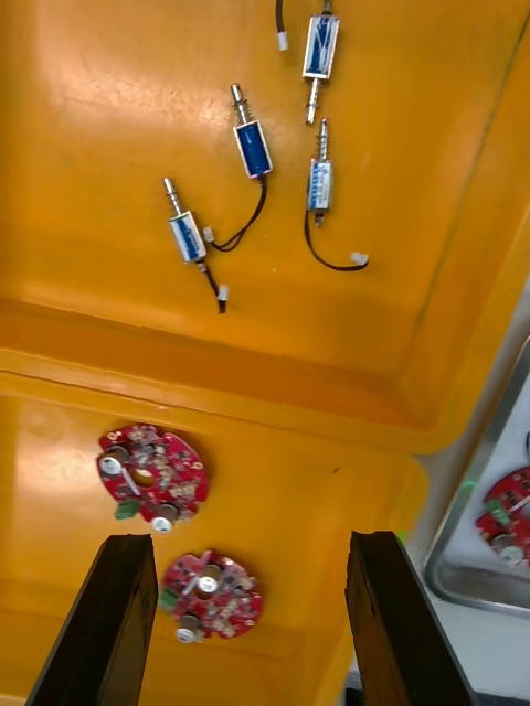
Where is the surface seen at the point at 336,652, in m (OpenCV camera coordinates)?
(0.061, 0.233, 0.322)

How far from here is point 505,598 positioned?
0.352 metres

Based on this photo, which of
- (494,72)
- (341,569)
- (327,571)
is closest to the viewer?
(494,72)

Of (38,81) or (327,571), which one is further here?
(327,571)

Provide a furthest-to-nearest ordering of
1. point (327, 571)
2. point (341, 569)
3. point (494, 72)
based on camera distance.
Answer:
point (327, 571), point (341, 569), point (494, 72)

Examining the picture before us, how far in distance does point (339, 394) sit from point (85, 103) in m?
0.238

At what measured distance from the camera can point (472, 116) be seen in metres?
0.255

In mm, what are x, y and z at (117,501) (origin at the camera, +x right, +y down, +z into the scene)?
(-112, 130, 353)

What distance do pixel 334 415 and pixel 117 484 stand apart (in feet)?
0.641

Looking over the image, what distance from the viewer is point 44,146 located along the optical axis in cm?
26.8

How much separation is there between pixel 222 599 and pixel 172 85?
39.7cm

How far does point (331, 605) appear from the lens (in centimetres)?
34.5

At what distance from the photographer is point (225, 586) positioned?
372mm

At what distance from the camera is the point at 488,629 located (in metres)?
0.395

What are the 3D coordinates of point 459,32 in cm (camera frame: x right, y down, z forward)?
(11.6, -17.5, 24.2)

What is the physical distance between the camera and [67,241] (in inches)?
11.35

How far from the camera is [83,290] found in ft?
0.983

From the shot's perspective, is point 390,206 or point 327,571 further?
point 327,571

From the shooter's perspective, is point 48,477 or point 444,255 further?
point 48,477

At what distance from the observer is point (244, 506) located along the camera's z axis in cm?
35.5

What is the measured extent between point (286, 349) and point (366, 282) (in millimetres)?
71

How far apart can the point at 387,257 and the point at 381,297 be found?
2.7 centimetres

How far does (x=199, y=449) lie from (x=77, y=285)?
0.151 metres
